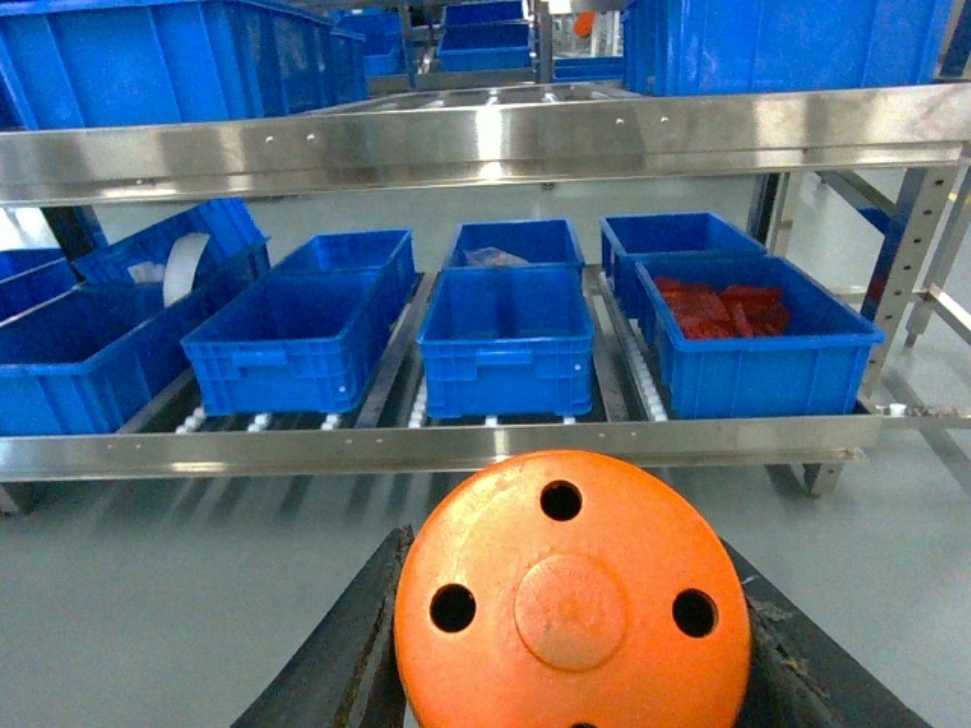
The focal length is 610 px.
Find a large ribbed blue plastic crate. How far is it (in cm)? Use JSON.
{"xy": [82, 61], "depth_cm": 79.9}
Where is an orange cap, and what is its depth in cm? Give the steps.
Position in the image: (571, 598)
Edges: (399, 589), (741, 589)
Size in pixels = 741 - 399 = 342 px
Actual size ~ 4.2 cm
Depth = focal length * actual size / size in pixels = 610 * 4.2 / 342 = 7.5 cm
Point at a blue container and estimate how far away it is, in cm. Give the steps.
Position in the image: (527, 370)
Edges: (419, 344), (592, 340)
Size in pixels = sqrt((592 - 419)**2 + (344 - 340)**2) = 173 px
Actual size ~ 31.1 cm
Depth = focal length * actual size / size in pixels = 610 * 31.1 / 173 = 109.7 cm
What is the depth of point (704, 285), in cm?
143.9
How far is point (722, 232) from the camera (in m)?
1.729
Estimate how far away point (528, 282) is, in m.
1.477
